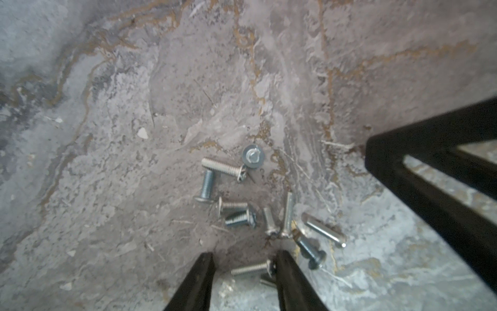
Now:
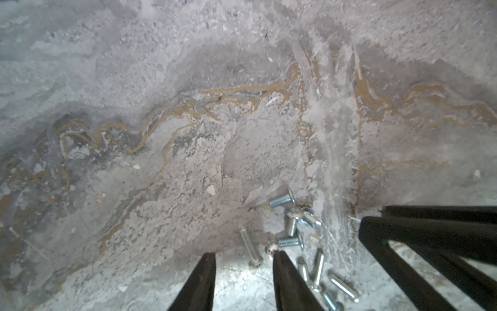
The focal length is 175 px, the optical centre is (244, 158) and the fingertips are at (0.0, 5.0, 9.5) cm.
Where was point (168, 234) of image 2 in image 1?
[106, 190]
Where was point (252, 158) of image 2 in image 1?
[184, 87]
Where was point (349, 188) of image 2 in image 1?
[317, 103]
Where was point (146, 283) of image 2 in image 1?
[93, 245]
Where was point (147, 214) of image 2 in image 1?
[79, 170]
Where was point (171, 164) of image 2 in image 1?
[94, 111]
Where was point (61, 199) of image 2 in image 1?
out of view
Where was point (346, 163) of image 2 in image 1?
[308, 71]
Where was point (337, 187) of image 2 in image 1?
[300, 105]
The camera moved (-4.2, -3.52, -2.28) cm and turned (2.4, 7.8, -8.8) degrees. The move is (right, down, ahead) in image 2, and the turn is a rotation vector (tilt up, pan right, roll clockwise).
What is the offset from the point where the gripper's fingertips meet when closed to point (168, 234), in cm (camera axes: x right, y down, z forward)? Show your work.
Match in image 1: (106, 190)
Lens distortion: small
Corrected for the turn = (106, 190) rotated by (-2.4, -7.8, 8.8) degrees = (57, 176)
Parallax in x = 57 - 168 = -111 px
Pixels from centre = 57 - 244 = -187 px
Depth = (focal length * move right - pixels from centre * move ahead) / parallax = (175 * (-4.2) - (-187) * (-2.28)) / (-111) = (-735 - 426.36) / (-111) = -1161.36 / (-111) = 10.5 cm
Right of the camera: about -4.5 cm
Down from the camera: about 4.2 cm
Offset = (right, down, depth) - fingertips = (-4.5, 4.2, 10.5) - (0.0, 5.0, 9.5) = (-4.5, -0.8, 1.0) cm
Between the fingers? maybe
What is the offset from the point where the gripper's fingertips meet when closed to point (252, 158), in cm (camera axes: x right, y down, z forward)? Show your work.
Match in image 1: (184, 87)
Lens distortion: small
Corrected for the turn = (184, 87) rotated by (-2.4, -7.8, 8.8) degrees = (169, 81)
Parallax in x = 169 - 252 = -83 px
Pixels from centre = 169 - 244 = -75 px
Depth = (focal length * move right - pixels from centre * move ahead) / parallax = (175 * (-4.2) - (-75) * (-2.28)) / (-83) = (-735 - 171) / (-83) = -906 / (-83) = 10.9 cm
Right of the camera = (x - centre x) * depth / focal length = (252 - 244) * 10.9 / 175 = 0.5 cm
Down from the camera = (y - centre y) * depth / focal length = (158 - 158) * 10.9 / 175 = 0.0 cm
Offset = (right, down, depth) - fingertips = (0.5, 0.0, 10.9) - (0.0, 5.0, 9.5) = (0.5, -5.0, 1.4) cm
Between the fingers? no
